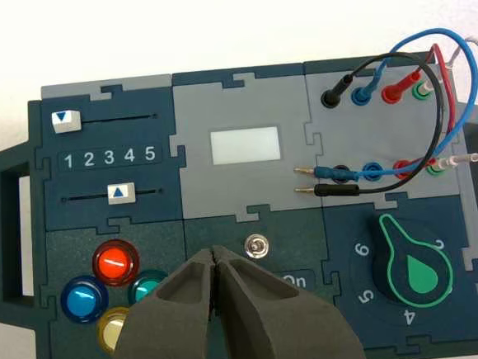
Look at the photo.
Pushing the printed numbers located at (110, 156) from its right side in the image, would it travel toward the middle or the edge of the photo?
(A) the middle
(B) the edge
(B) the edge
Is the pale rectangular panel located at (246, 146)'s pixel column index in the image lower than the green-marked knob located at (414, 262)'s?
(A) yes
(B) no
(A) yes
In the camera's view, should the gripper head right or left to get from the pale rectangular panel located at (246, 146) to the top slider located at (67, 123)?
(A) left
(B) right
(A) left
Which way would a fan aimed from the green-marked knob located at (414, 262) at the top slider located at (67, 123) push the air, left or right as seen by the camera?
(A) right
(B) left
(B) left
Suppose someone pokes the printed numbers located at (110, 156) so it slides right in the picture; does it go toward the centre or away from the centre of the frame?
(A) toward the centre
(B) away from the centre
(A) toward the centre
